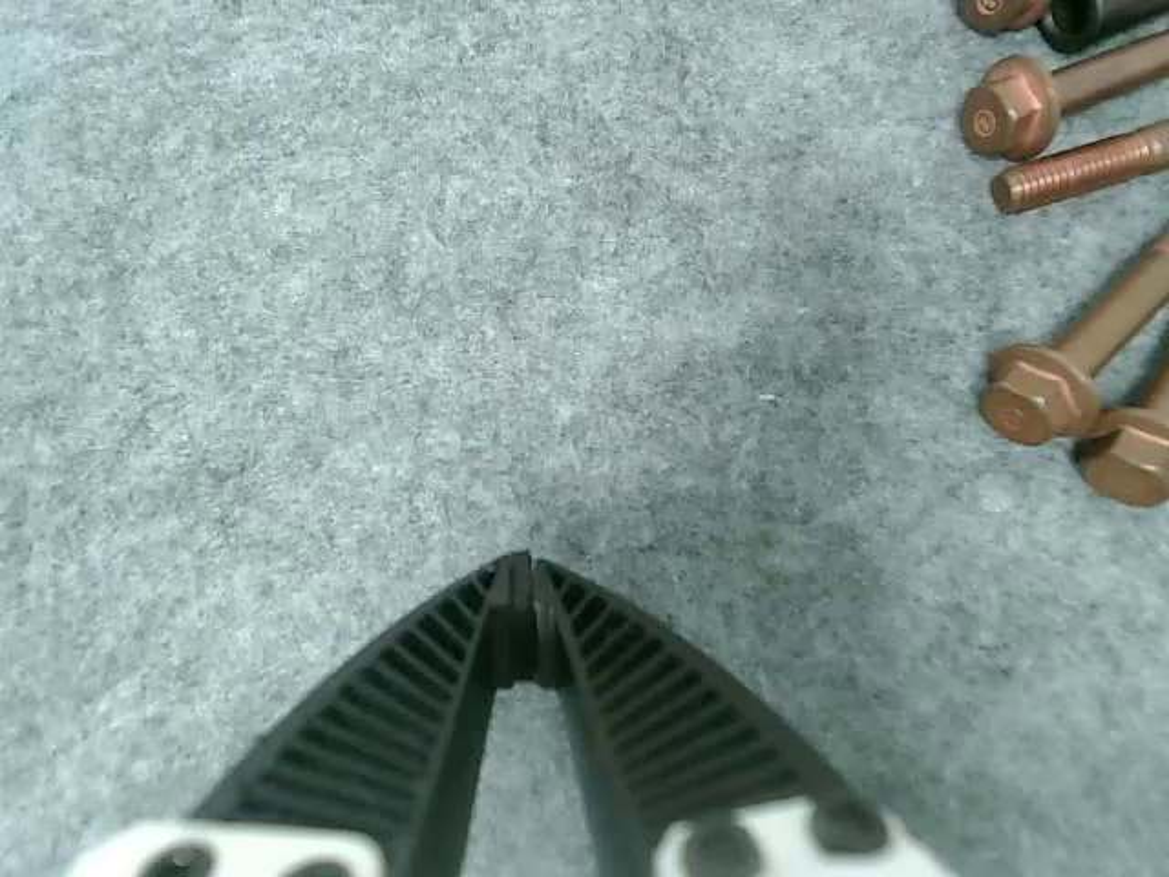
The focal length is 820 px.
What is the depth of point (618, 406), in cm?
16.6
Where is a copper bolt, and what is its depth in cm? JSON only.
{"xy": [1012, 110], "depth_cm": 16.5}
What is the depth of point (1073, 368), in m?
0.147
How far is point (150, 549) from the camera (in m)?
0.162
